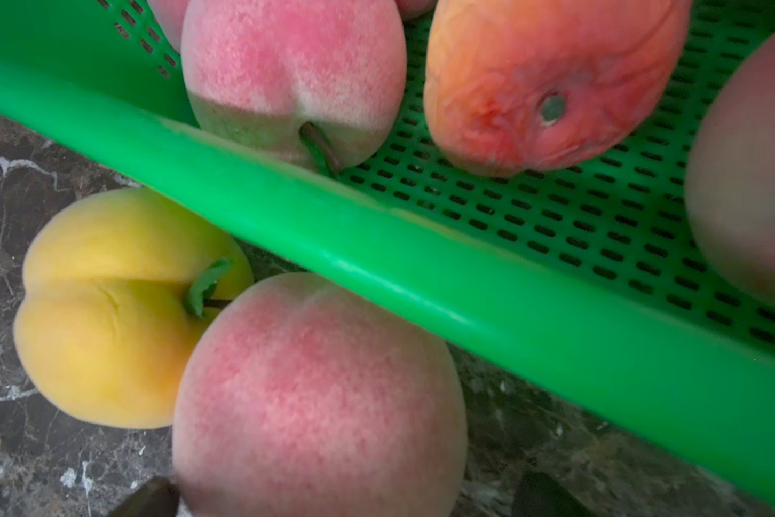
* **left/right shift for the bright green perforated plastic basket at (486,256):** 0.019 m to the right
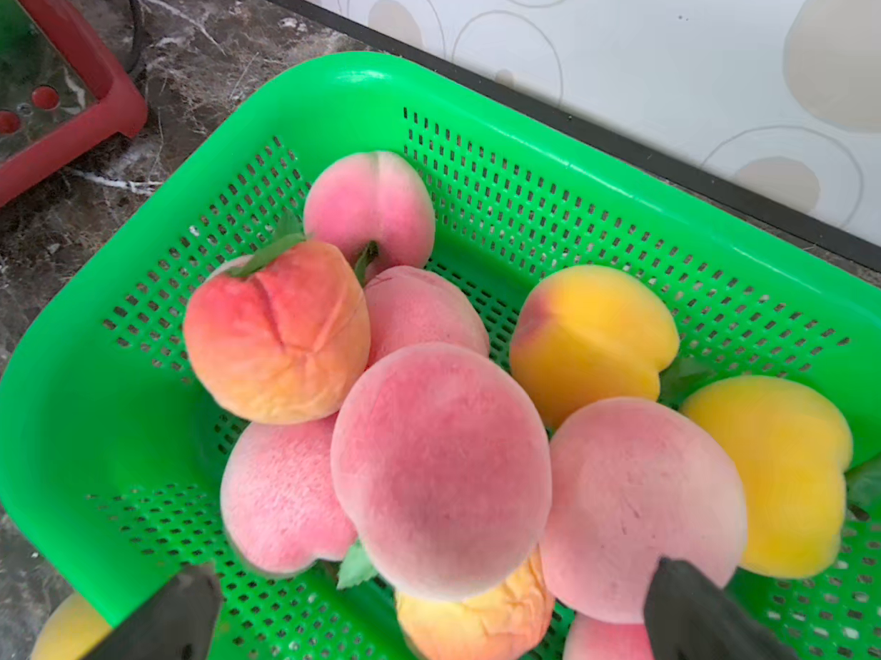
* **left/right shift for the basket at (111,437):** 0.163 m to the left
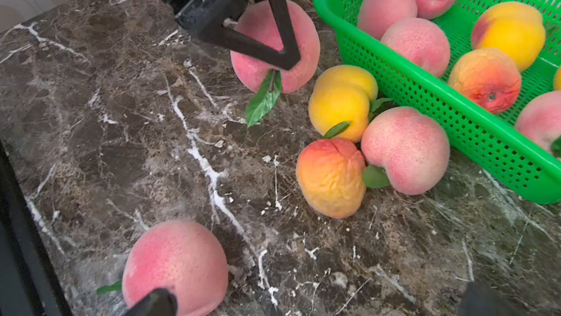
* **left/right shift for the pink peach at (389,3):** 0.085 m to the right
